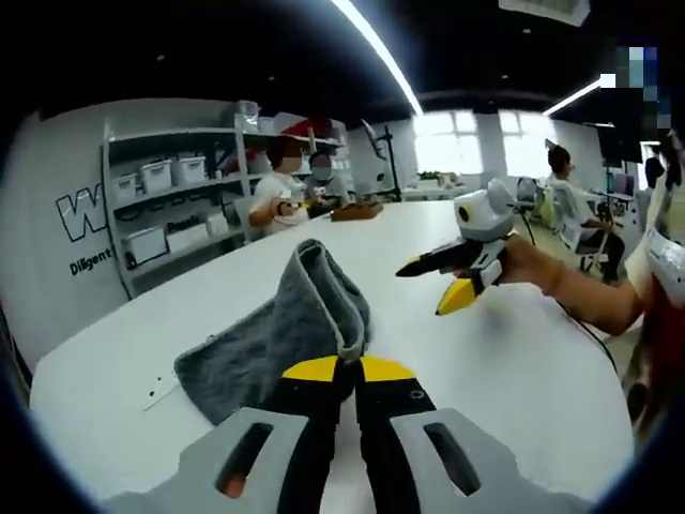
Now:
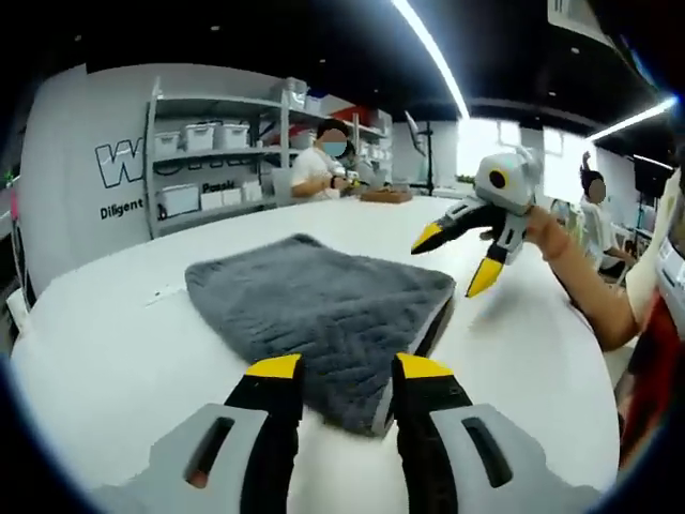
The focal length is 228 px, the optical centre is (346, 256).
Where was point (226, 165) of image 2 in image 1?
[188, 200]
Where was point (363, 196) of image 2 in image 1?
[333, 215]
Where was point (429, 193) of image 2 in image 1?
[397, 198]
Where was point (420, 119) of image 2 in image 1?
[374, 122]
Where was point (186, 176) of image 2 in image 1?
[149, 218]
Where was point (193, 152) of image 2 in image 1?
[152, 193]
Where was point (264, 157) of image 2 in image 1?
[225, 187]
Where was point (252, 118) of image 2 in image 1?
[206, 148]
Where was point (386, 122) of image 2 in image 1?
[341, 131]
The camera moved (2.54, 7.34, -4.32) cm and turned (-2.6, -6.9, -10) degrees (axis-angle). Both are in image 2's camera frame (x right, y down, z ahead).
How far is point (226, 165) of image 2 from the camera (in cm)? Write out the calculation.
Match in image 1: (188, 200)
Lens distortion: too large to triangulate
Depth by eye: about 237.4 cm
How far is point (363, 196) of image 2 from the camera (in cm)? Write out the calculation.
Match in image 1: (333, 215)
Lens distortion: small
With the camera's turn undone = (333, 215) rotated by (2.6, 6.9, 10) degrees = (369, 205)
Disparity in y = 205 - 196 = 9 px, too small to triangulate
Depth by eye: about 137.6 cm
